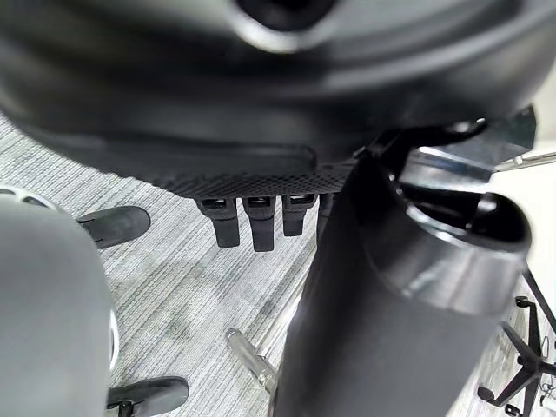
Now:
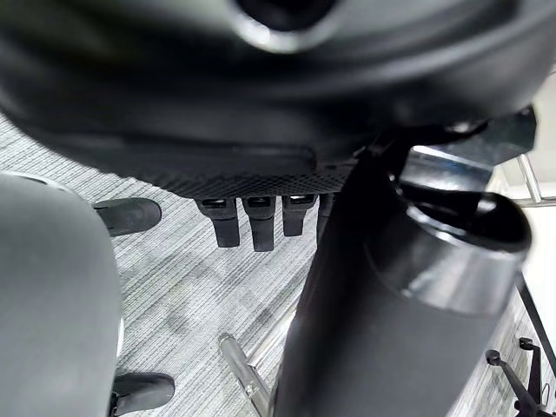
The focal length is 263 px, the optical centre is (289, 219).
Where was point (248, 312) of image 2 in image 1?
[250, 305]
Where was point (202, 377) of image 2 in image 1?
[215, 374]
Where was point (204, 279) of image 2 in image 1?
[203, 279]
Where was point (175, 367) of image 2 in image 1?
[186, 368]
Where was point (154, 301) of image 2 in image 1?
[155, 306]
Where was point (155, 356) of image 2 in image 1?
[164, 360]
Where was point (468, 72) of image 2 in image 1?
on the gripper
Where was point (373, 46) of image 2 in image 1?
on the gripper
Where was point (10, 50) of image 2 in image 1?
on the gripper
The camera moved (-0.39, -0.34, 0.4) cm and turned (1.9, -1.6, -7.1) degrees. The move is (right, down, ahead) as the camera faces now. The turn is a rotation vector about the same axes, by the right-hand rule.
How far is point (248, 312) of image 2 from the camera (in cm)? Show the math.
Match in image 1: (250, 305)
Lens distortion: small
Without the rotation = (250, 305) rotated by (-1.9, 1.6, 7.1) degrees = (246, 309)
Shift in y = 309 − 312 = -3 px, too small to triangulate
Depth ≈ 63.1 cm
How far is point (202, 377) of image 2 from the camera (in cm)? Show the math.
Match in image 1: (215, 374)
Lens distortion: small
Without the rotation = (215, 374) rotated by (-1.9, 1.6, 7.1) degrees = (202, 374)
Shift in y = 374 − 377 = -3 px, too small to triangulate
Depth ≈ 57.5 cm
